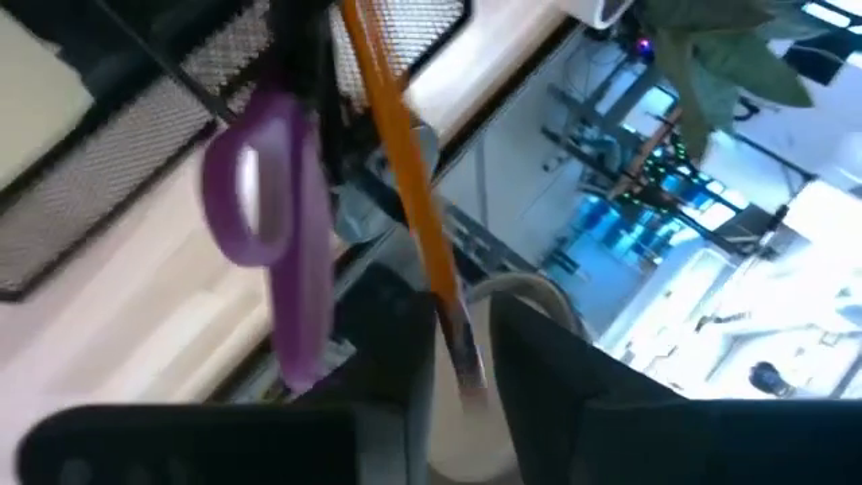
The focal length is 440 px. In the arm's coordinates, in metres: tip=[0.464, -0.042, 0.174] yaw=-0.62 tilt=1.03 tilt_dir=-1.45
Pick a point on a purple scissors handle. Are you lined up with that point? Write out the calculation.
Purple scissors handle: pixel (271, 247)
Going straight down, the gripper lands at: (109, 23)
Gap right in the image ≈ -0.020 m (as if seen from straight overhead; perspective puts the point's pixel right of the landing spot)
Gap up in the image ≈ -0.002 m
Image right, in the arm's axes = (cos(yaw), sin(yaw)) = (cos(-0.62), sin(-0.62)) = (0.814, -0.581)
Image up, in the arm's axes = (-sin(yaw), cos(yaw)) = (0.581, 0.814)
Move = gap right × image right + gap up × image up = -0.020 × (0.814, -0.581) + (-0.002) × (0.581, 0.814) = (-0.017, 0.010) m
Target = tip + move = (0.464, -0.042) + (-0.017, 0.010) = (0.447, -0.032) m
Length of the move = √((-0.017)² + 0.010²) = 0.01972 m
Lined up (within 0.02 m)? 0.01972 < 0.02, so yes
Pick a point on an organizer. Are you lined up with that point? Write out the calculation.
Organizer: pixel (139, 132)
Going straight down, the gripper lands at: (109, 23)
Gap right in the image ≈ -0.016 m (as if seen from straight overhead; perspective puts the point's pixel right of the landing spot)
Gap up in the image ≈ -0.050 m
Image right, in the arm's axes = (cos(yaw), sin(yaw)) = (cos(-0.62), sin(-0.62)) = (0.814, -0.581)
Image up, in the arm's axes = (-sin(yaw), cos(yaw)) = (0.581, 0.814)
Move = gap right × image right + gap up × image up = -0.016 × (0.814, -0.581) + (-0.050) × (0.581, 0.814) = (-0.042, -0.031) m
Target = tip + move = (0.464, -0.042) + (-0.042, -0.031) = (0.422, -0.073) m
Length of the move = √((-0.042)² + (-0.031)²) = 0.052 m
Lined up (within 0.02 m)? 0.052 ≥ 0.02, so no
